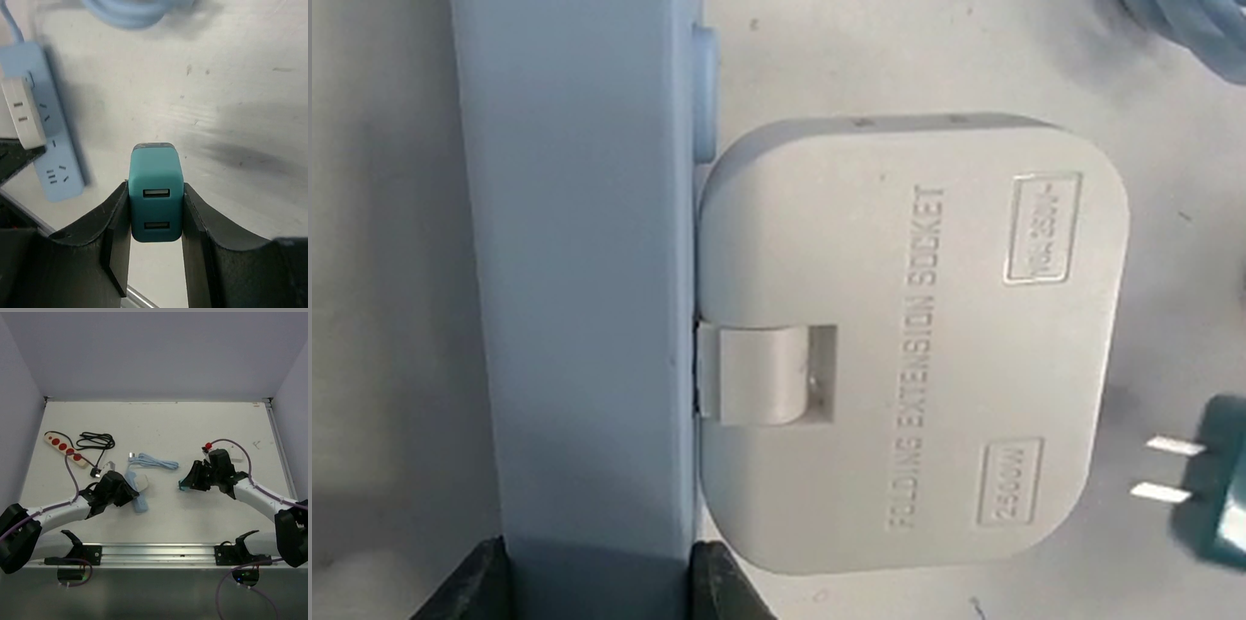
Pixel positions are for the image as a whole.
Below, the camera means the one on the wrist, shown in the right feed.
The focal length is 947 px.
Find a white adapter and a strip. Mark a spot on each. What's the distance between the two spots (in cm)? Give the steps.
White adapter: at (913, 336), depth ≈ 12.1 cm
Strip: at (571, 179), depth ≈ 11.0 cm
Difference in the image plane ≈ 4.6 cm
Depth difference = 12.1 − 11.0 = 1.1 cm
Distance = √(difference in the image plane² + depth difference²) = √(4.6² + 1.1²) = 4.7 cm
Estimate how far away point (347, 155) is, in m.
0.131
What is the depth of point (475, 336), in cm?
15.2
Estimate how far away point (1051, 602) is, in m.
0.317
